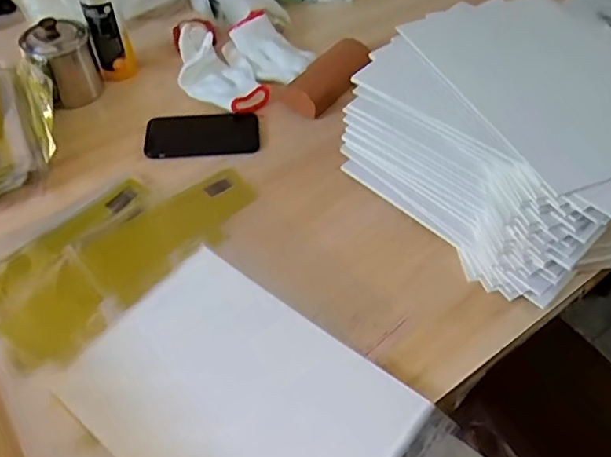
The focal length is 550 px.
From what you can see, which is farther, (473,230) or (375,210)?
(375,210)

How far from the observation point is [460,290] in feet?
1.98

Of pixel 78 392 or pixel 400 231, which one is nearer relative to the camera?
pixel 78 392

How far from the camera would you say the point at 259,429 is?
1.635ft

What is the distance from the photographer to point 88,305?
0.58 m

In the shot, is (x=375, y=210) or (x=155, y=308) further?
(x=375, y=210)

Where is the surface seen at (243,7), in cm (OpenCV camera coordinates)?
(-9.5, -34.2, 85.8)

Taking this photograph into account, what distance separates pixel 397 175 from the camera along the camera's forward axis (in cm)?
63.8

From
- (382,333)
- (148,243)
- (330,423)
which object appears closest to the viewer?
(330,423)

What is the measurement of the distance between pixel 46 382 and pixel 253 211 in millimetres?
285

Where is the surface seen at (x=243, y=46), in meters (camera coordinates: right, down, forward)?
(-0.093, -0.270, 0.824)

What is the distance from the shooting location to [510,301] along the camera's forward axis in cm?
58.2

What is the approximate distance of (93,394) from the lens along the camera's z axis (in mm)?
512

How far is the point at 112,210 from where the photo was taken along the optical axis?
0.66 meters

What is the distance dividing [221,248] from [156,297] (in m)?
0.09

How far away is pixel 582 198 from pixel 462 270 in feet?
0.54

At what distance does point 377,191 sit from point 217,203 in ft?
0.64

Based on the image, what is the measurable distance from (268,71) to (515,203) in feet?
1.45

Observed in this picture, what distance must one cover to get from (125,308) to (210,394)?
13.9 cm

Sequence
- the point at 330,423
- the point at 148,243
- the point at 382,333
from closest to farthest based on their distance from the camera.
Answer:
the point at 330,423, the point at 382,333, the point at 148,243

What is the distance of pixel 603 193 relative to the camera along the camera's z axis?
484 mm

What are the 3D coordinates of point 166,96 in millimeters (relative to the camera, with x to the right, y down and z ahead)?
(-198, -189, 793)

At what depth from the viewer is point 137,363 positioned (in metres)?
0.54
